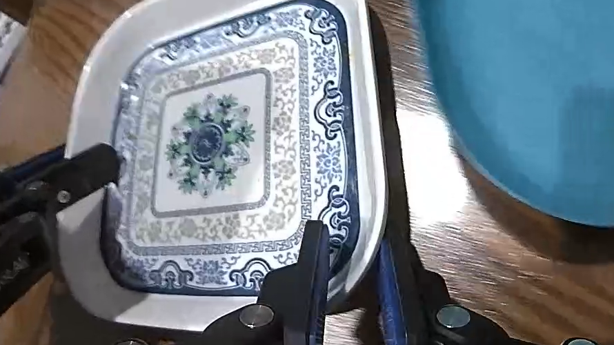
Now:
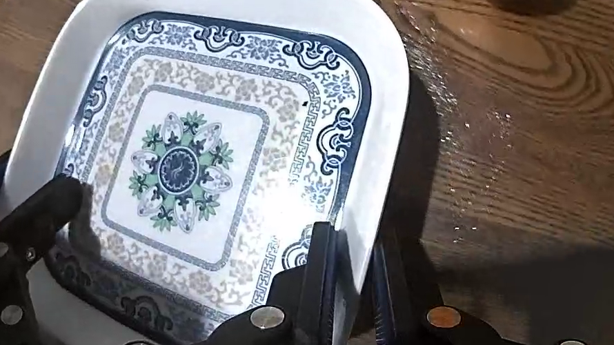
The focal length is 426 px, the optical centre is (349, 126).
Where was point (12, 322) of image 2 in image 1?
on the gripper
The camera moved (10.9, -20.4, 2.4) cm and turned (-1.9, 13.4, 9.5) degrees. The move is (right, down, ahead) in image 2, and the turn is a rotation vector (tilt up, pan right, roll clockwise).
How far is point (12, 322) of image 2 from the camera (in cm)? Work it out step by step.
Same point in image 1: it moves with the camera, so can't triangulate
Depth by eye ~ 7.5 cm
